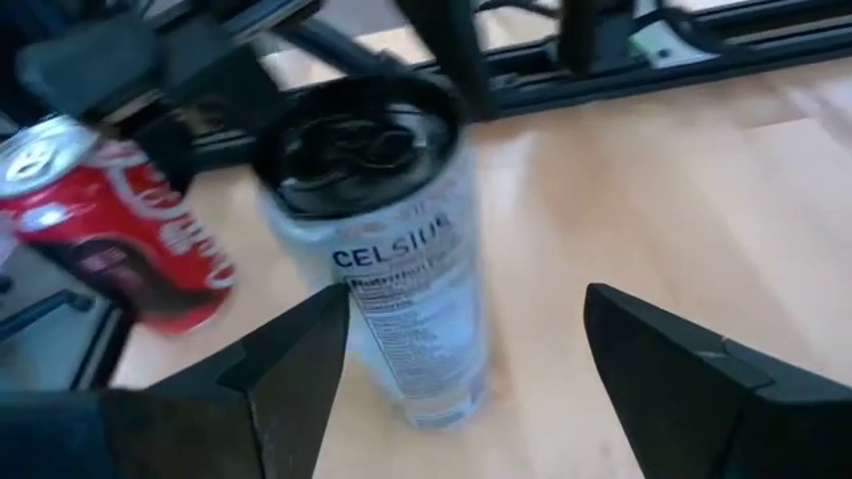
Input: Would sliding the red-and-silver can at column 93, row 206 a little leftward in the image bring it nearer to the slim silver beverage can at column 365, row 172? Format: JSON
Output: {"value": "no"}
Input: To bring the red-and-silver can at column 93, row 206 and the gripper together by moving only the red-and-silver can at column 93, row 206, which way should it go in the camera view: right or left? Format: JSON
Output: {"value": "right"}
